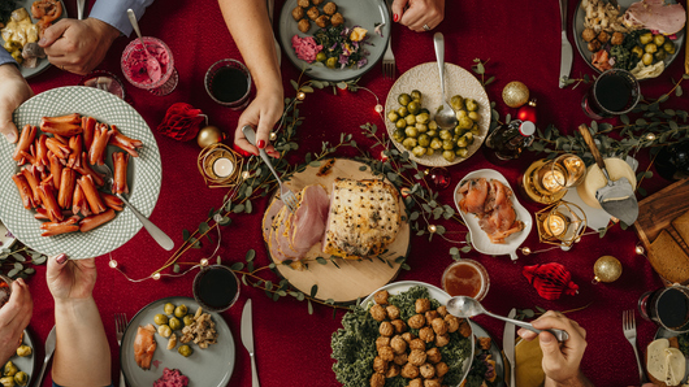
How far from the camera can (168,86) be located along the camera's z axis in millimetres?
2352

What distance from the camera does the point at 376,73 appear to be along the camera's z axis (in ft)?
8.03

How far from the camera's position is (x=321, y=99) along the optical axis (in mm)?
2434

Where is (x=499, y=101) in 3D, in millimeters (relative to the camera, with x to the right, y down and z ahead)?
(887, -524, 2462)

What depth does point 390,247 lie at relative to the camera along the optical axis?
2249 millimetres

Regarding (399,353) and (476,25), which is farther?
(476,25)

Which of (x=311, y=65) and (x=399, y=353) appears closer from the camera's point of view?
(x=399, y=353)

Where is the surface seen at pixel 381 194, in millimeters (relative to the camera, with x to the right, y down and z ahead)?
(179, 3, 2079)

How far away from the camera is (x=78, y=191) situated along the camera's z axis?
1748 mm

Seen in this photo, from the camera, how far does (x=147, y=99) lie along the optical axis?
2.39m

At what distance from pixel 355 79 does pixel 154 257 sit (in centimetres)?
148

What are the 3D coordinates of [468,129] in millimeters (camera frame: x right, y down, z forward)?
(661, -344, 2293)

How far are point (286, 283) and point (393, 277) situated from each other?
56cm

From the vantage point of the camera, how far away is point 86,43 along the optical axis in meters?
2.16

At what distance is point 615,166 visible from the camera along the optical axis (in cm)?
225

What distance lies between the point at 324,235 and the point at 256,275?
0.47m

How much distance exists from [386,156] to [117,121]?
1310 millimetres

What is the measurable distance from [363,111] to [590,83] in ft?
4.29

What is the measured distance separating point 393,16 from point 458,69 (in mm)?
471

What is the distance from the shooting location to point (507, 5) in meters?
2.54

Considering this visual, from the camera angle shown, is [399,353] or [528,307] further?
[528,307]
